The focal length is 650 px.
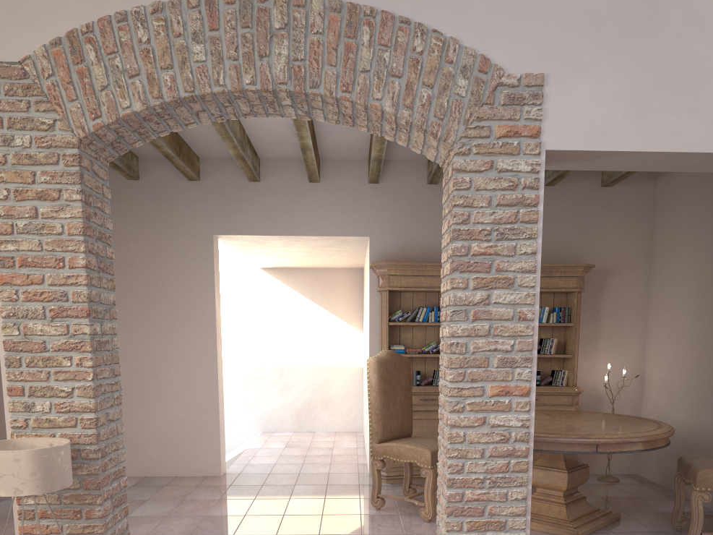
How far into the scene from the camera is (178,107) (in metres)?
3.49

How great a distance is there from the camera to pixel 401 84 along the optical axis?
11.2ft

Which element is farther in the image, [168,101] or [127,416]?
[127,416]

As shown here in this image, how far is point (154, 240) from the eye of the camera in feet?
20.5

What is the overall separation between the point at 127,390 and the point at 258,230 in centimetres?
191

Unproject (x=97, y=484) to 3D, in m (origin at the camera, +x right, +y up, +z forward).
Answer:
(-1.32, -1.08, 3.20)

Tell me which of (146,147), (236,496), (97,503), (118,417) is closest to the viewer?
(97,503)

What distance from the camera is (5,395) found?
128 inches

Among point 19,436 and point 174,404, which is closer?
point 19,436

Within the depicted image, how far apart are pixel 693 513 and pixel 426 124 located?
2780 millimetres

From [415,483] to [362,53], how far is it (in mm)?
3723

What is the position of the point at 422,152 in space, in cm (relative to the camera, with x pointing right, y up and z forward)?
(36, 59, 376)

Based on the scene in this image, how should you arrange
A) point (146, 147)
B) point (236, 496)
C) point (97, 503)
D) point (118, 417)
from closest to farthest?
point (97, 503)
point (118, 417)
point (236, 496)
point (146, 147)

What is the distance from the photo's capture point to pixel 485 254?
334 centimetres

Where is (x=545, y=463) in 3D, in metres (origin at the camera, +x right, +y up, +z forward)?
(1.35, -1.36, 4.46)

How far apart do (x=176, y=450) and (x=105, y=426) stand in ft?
9.46

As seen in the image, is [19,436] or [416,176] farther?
[416,176]

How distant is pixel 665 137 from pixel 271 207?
3.68 meters

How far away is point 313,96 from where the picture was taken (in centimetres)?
343

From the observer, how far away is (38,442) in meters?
3.19

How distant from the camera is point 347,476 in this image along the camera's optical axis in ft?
19.8

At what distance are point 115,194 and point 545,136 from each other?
422 cm

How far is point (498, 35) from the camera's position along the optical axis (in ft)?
11.3
